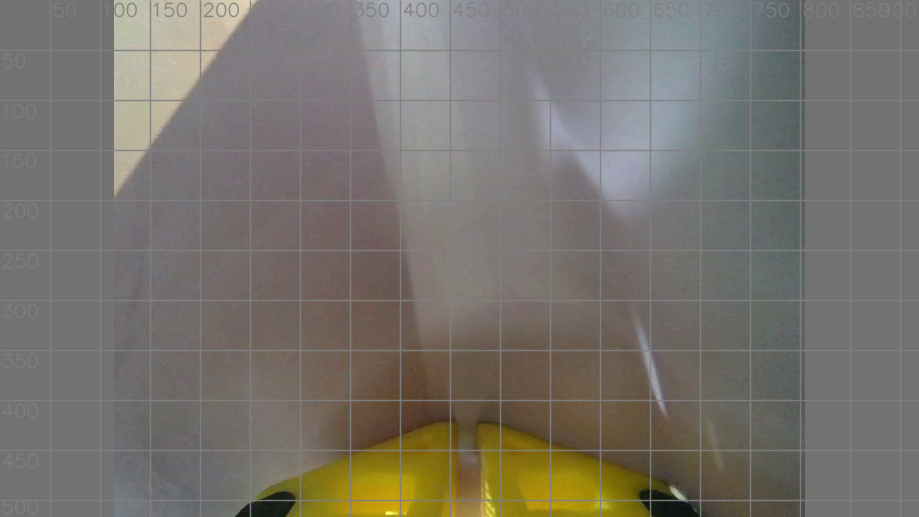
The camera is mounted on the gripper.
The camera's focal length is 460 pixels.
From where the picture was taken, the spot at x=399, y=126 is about 7.2 centimetres away.
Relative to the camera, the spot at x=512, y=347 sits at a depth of 8.0 centimetres.
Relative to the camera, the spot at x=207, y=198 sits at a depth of 10.1 centimetres.
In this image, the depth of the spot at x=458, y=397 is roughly 9.1 centimetres.
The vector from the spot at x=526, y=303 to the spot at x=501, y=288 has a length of 0.5 centimetres.
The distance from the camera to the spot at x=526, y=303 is 7.4 centimetres.
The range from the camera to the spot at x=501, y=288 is 7.6 centimetres.
